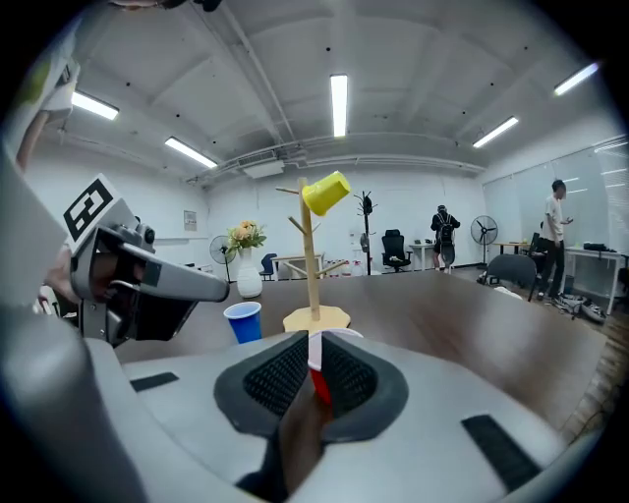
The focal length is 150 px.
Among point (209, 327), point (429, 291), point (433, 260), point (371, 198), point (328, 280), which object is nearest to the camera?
point (209, 327)

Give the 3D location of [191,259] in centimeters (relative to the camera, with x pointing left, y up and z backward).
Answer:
(329.5, -5.8, -331.2)

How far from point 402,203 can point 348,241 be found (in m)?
1.61

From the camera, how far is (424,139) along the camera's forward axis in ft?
8.69

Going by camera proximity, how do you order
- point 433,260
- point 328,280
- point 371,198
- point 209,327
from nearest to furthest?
1. point 209,327
2. point 328,280
3. point 433,260
4. point 371,198

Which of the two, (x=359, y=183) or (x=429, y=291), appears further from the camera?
(x=359, y=183)

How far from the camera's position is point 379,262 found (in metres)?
3.29

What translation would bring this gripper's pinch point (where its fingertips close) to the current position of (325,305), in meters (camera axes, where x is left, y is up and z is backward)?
(-0.042, -0.092, -0.334)

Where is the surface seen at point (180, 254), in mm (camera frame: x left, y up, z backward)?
(3363, 70, -2987)

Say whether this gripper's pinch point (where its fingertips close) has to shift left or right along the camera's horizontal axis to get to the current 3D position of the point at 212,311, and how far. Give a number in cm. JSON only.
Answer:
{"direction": "left", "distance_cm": 33.3}

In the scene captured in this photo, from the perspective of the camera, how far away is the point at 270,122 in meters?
2.04

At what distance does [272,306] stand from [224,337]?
194 millimetres

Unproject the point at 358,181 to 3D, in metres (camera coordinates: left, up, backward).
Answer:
(-1.050, 1.829, -3.242)

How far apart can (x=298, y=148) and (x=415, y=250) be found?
3338mm

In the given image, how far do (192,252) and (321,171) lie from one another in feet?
13.15

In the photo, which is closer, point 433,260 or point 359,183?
point 433,260

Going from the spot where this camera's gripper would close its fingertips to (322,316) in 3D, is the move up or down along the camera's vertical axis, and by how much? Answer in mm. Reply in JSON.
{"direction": "down", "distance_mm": 91}

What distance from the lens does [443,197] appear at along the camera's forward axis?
2.92m

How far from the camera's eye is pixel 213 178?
11.371 feet

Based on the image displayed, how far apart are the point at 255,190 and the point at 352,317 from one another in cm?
415.8

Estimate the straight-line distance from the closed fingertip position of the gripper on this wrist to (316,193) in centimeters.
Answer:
23.2

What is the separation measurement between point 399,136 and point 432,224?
7.499 feet

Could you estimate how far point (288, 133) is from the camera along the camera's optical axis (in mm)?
2648

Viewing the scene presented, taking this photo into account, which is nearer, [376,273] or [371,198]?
[376,273]

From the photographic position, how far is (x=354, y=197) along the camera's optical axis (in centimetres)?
329.0

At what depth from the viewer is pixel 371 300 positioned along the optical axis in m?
0.44

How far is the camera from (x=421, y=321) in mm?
276
